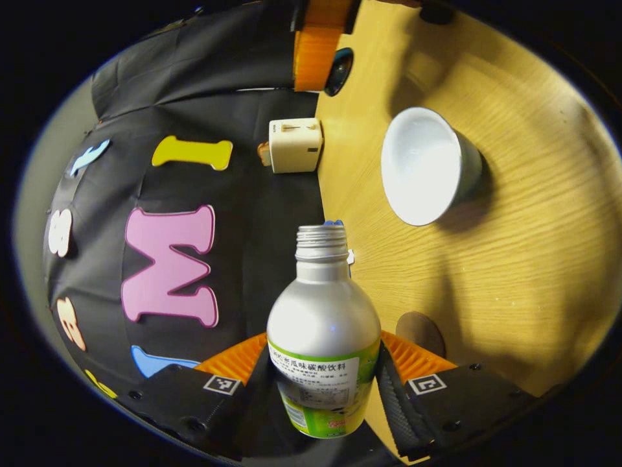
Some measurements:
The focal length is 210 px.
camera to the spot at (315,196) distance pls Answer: approx. 67.2cm
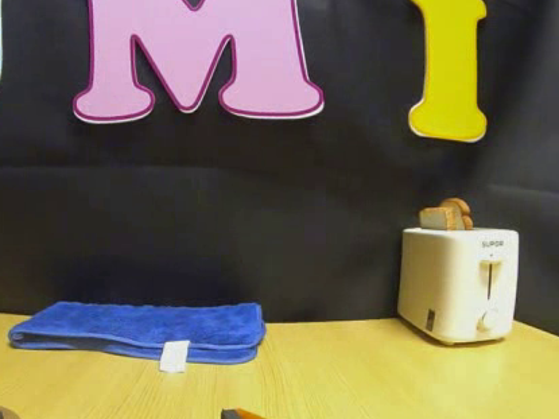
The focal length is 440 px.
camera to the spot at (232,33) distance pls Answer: approx. 62.6cm
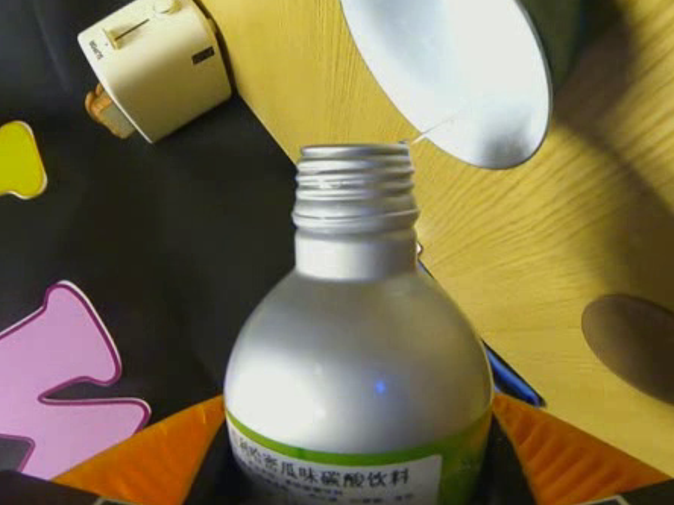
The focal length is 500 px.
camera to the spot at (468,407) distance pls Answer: approx. 10.0cm
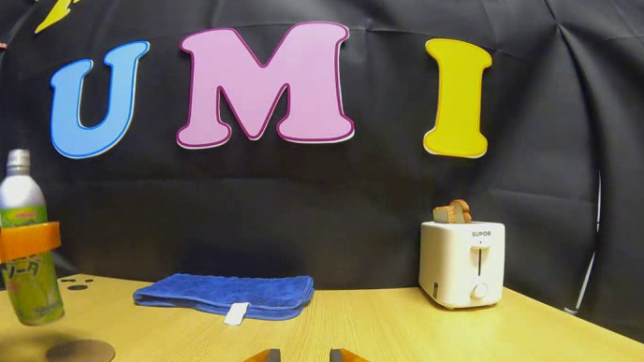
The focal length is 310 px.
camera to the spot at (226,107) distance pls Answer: approx. 62.6cm
